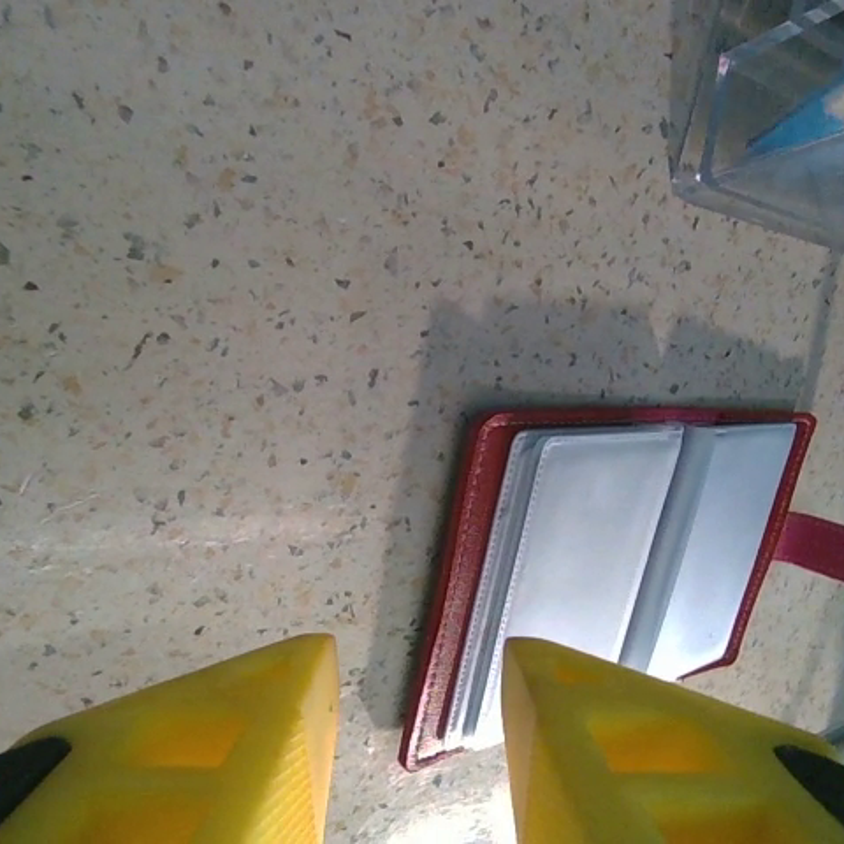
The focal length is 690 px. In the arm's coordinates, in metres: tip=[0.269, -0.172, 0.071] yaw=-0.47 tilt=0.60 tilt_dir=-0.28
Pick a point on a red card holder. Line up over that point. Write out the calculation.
Red card holder: at (829, 549)
Where the gripper would land: (253, 497)
Gap right in the picture ≈ 0.214 m
Gap up in the picture ≈ -0.073 m
Picture right, in the arm's axes = (cos(yaw), sin(yaw)) = (cos(-0.47), sin(-0.47)) = (0.892, -0.453)
Picture up, in the arm's axes = (-sin(yaw), cos(yaw)) = (0.453, 0.892)
Move = gap right × picture right + gap up × picture up = 0.214 × (0.892, -0.453) + (-0.073) × (0.453, 0.892) = (0.158, -0.162) m
Goal = tip + move = (0.269, -0.172) + (0.158, -0.162) = (0.427, -0.334) m
Length of the move = √(0.158² + (-0.162)²) = 0.226 m
Lined up before moving (within 0.02 m)? 0.226 ≥ 0.02, so no
